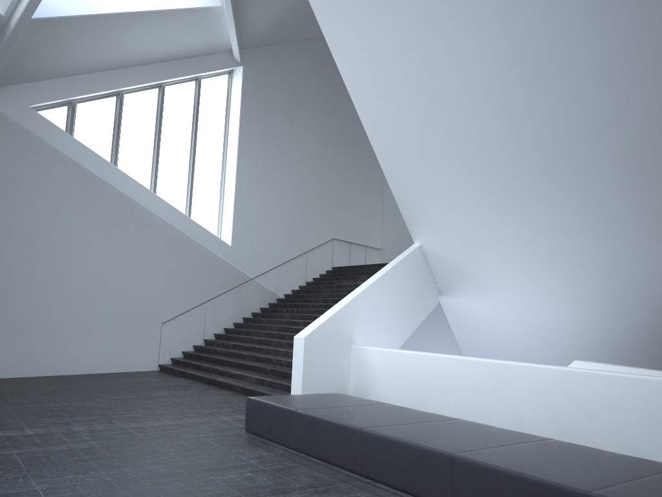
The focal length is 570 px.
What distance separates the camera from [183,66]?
54.5 ft

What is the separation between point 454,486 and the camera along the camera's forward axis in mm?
4581

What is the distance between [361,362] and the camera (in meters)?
11.5

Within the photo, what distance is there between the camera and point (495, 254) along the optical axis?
13.1m

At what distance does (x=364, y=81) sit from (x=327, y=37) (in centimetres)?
113

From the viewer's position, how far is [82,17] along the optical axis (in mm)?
12320

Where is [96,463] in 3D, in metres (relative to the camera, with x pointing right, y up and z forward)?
(-2.46, -2.25, 6.01)

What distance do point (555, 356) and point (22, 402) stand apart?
1210 cm

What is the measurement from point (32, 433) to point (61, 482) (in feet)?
7.59

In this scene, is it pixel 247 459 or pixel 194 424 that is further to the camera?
pixel 194 424

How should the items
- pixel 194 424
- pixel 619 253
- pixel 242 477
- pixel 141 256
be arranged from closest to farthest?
pixel 242 477
pixel 194 424
pixel 619 253
pixel 141 256

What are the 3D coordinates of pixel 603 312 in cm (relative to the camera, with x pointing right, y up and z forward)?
(563, -133, 1184)

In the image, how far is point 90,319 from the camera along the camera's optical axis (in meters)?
14.1

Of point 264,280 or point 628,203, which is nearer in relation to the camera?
point 628,203

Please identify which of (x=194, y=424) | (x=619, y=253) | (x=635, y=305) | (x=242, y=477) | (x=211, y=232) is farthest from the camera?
(x=211, y=232)

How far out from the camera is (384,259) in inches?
961

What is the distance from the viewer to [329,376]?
10973mm

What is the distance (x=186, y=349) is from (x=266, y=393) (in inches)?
242

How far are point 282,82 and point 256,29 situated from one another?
2.42m

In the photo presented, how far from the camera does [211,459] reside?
250 inches

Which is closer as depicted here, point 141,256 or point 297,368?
point 297,368

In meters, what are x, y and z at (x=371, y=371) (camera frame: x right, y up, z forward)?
(0.79, -2.41, 11.22)

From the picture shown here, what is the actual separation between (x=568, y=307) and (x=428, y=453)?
8935mm
